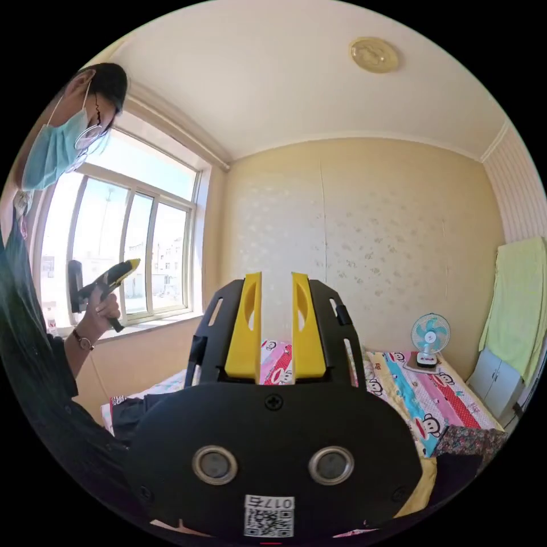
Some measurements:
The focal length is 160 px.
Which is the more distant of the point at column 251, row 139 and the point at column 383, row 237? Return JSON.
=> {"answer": "point at column 251, row 139"}
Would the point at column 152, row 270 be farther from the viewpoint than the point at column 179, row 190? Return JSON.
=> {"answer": false}
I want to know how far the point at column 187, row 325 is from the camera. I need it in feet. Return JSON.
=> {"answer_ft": 5.3}
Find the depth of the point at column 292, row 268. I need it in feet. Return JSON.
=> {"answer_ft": 5.7}
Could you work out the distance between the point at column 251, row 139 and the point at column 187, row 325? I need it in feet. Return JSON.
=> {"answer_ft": 8.5}
